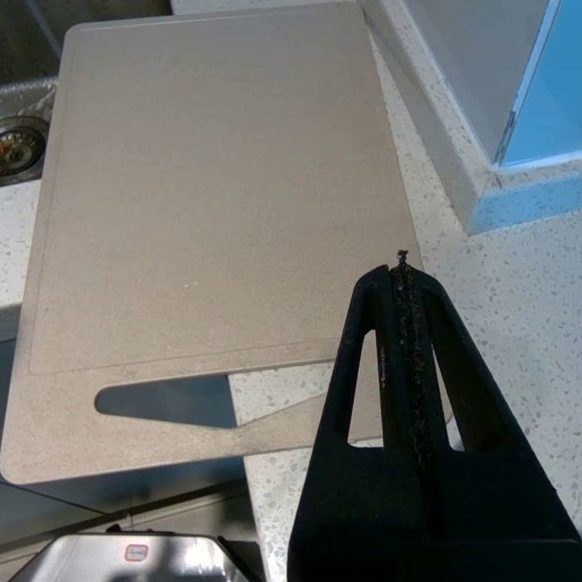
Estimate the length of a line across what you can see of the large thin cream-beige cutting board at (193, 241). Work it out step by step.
Real span ≈ 25.0 cm
Endpoints: (31, 255), (413, 224)
Span in the image = sqrt((413 - 31)^2 + (255 - 224)^2) = 383 px
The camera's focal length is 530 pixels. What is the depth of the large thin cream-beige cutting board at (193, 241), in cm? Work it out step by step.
Distance = focal length * real span / span in the image = 530 * 25.0 / 383 = 34.6 cm
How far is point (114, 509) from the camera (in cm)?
101.9
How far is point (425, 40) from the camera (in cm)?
34.9
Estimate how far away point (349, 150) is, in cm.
37.5
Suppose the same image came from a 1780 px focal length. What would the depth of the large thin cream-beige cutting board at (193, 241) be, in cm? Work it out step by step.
Distance = focal length * real span / span in the image = 1780 * 25.0 / 383 = 116.2 cm
